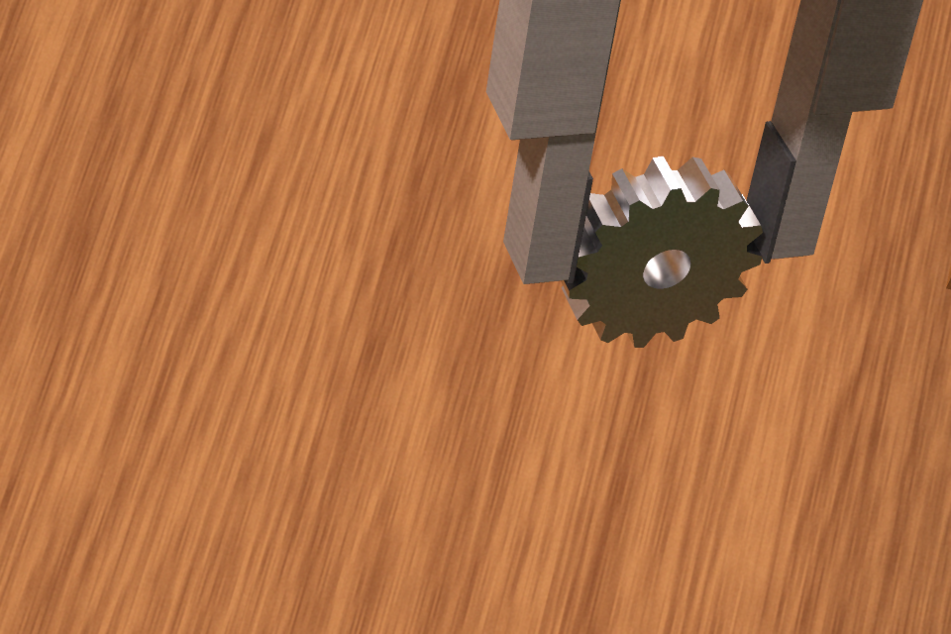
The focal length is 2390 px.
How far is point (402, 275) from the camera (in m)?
2.00
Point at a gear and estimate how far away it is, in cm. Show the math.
Position in the image: (662, 252)
Endpoints: (566, 298), (747, 204)
Size in pixels = sqrt((747 - 566)**2 + (298 - 204)**2) = 204 px
True size ~ 5.5 cm
Distance from the camera = focal length * true size / size in pixels = 2390 * 5.5 / 204 = 64.4 cm
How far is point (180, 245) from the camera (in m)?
2.01
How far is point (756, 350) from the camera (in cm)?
197.9
